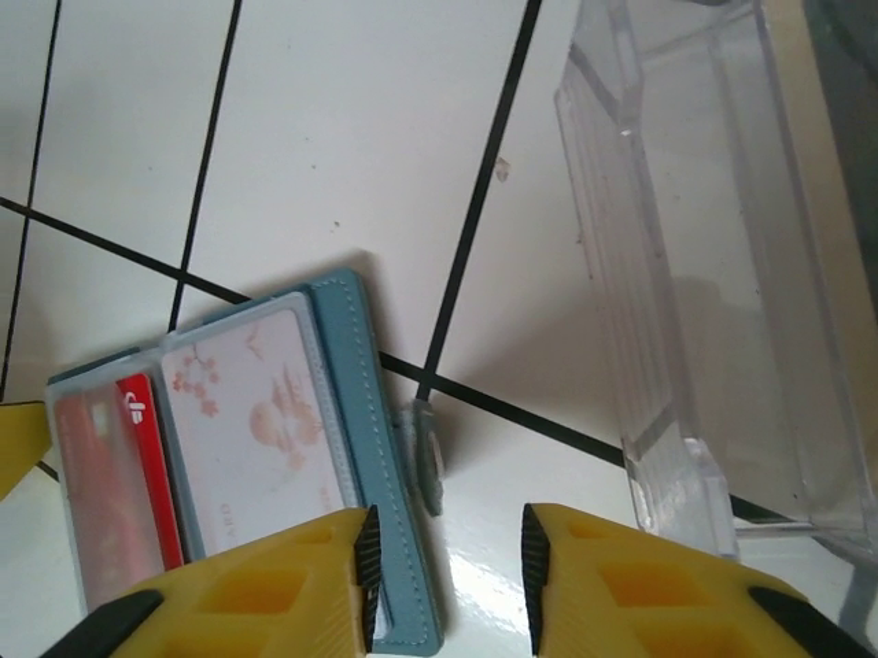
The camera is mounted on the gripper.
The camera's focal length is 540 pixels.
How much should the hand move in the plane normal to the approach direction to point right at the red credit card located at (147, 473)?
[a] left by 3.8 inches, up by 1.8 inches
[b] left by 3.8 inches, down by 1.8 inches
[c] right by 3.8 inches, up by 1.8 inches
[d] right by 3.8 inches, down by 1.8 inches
[b] left by 3.8 inches, down by 1.8 inches
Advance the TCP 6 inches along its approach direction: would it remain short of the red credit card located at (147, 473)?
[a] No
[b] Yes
[a] No
